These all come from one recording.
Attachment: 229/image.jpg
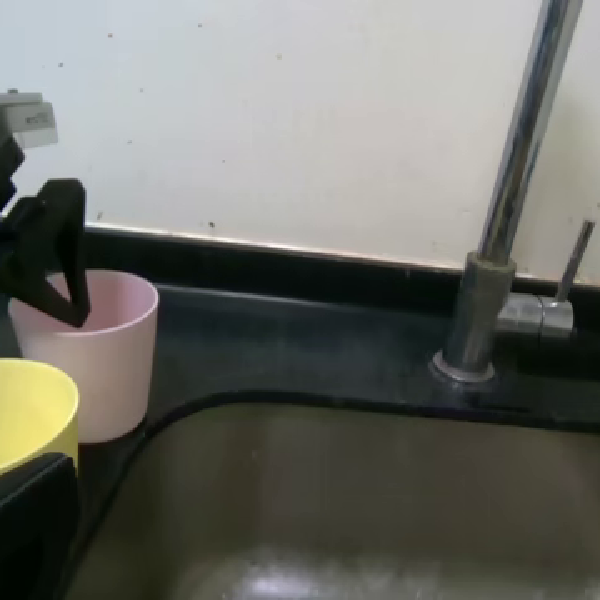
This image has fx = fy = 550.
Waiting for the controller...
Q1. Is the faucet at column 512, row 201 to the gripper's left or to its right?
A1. Right

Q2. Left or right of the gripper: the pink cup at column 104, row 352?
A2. Left

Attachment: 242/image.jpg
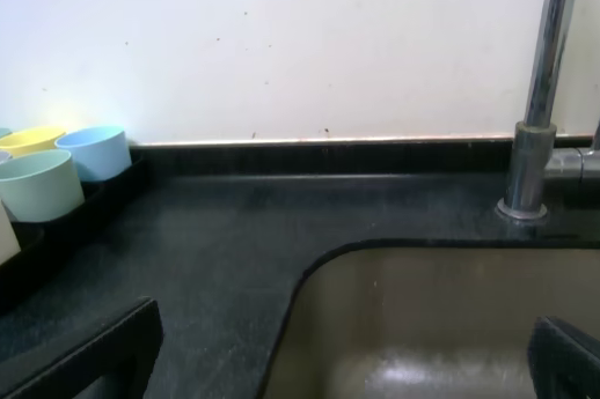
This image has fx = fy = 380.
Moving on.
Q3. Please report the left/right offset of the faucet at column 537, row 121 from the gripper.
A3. Right: 6.7 inches

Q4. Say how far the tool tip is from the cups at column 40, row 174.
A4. 17.4 inches

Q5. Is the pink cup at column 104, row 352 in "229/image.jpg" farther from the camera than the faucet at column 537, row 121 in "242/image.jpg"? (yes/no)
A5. No

